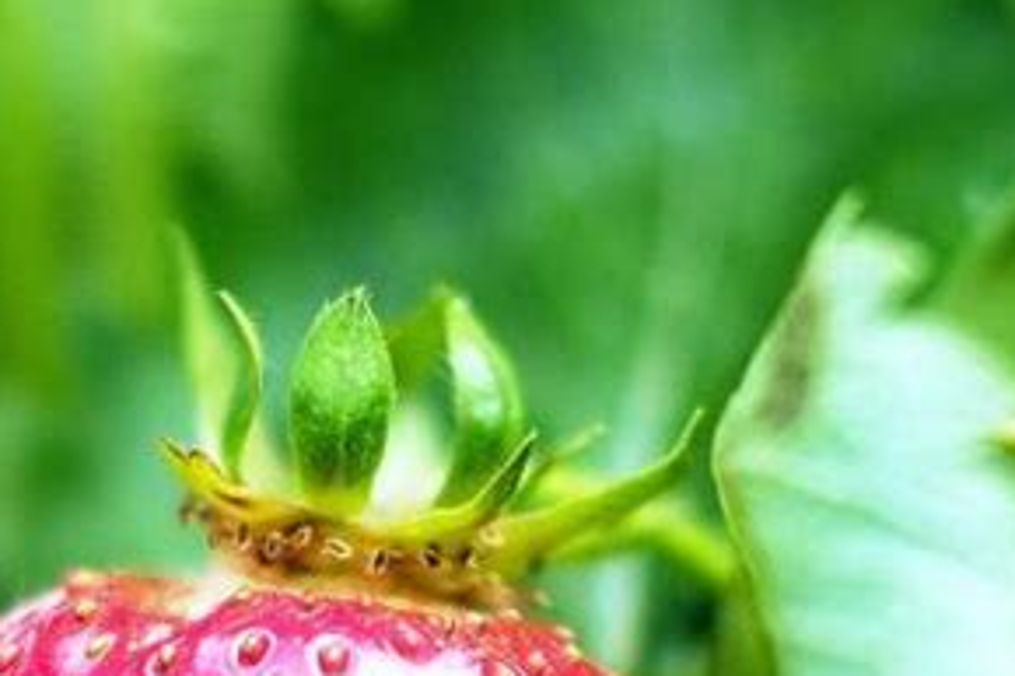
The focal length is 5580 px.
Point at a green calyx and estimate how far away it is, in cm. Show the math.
Location: (369, 464)
Edge pixels: (201, 408), (691, 534)
Size in pixels = √((691 - 201)² + (534 - 408)²) = 506 px
Physical size ≈ 2.2 cm
Distance = focal length × physical size / size in pixels = 5580 × 2.2 / 506 = 24.3 cm
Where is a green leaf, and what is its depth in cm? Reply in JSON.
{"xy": [915, 670], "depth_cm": 20.8}
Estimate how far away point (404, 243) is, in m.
0.318
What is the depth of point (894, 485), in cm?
21.6
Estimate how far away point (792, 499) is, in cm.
21.6
